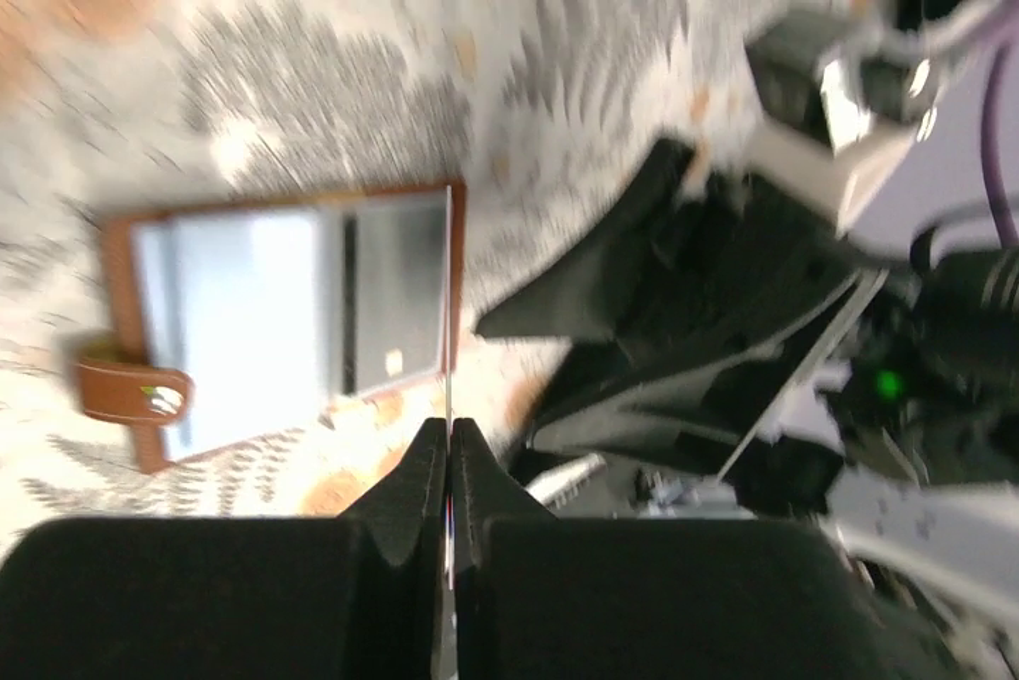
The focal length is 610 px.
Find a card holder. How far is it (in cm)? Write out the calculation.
Location: (285, 298)
Edges: (262, 200), (284, 427)
Span in pixels = sqrt((284 - 262)**2 + (427 - 200)**2) = 228 px
Actual span ~ 9.6 cm
Depth = focal length * actual span / span in pixels = 610 * 9.6 / 228 = 25.7 cm
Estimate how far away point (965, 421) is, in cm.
27.5
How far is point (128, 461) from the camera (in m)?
0.233
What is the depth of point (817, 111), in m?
0.206
